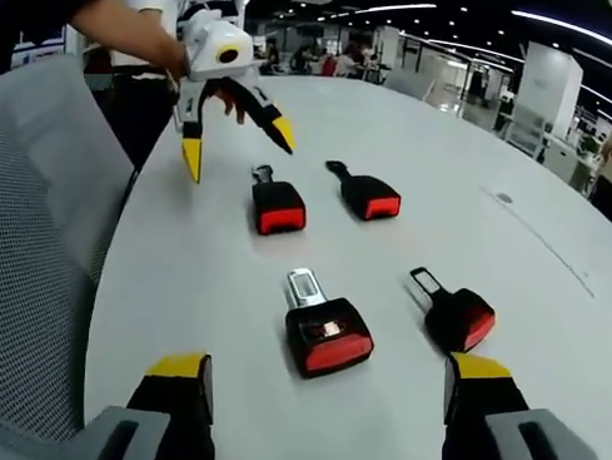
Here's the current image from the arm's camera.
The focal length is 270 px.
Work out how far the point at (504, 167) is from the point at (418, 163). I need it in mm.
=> 371
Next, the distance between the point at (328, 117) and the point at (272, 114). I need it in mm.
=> 438
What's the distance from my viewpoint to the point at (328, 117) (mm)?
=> 685
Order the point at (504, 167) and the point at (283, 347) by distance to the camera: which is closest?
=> point at (283, 347)
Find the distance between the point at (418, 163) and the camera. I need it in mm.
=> 484
